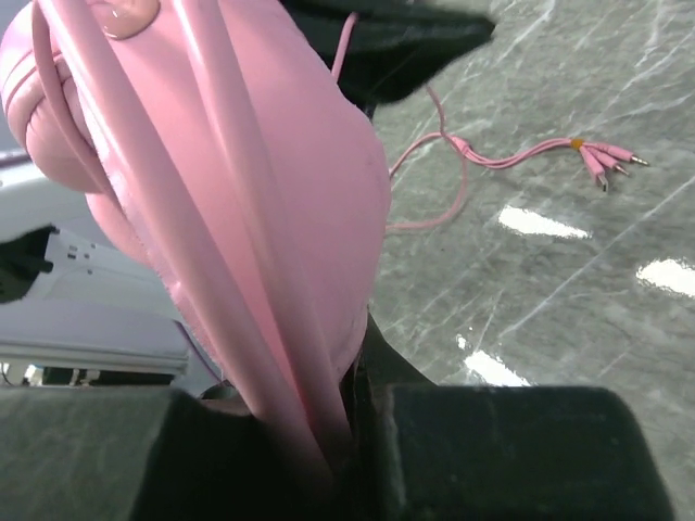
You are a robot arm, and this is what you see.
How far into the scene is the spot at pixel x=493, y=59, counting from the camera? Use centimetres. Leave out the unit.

51.2

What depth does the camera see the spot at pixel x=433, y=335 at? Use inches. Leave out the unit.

18.7

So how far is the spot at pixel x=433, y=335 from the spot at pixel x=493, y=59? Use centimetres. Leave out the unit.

33.9

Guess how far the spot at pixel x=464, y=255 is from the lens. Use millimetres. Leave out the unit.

473

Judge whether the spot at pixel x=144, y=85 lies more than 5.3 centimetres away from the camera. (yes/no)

yes

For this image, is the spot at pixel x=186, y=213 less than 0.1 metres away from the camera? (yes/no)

yes

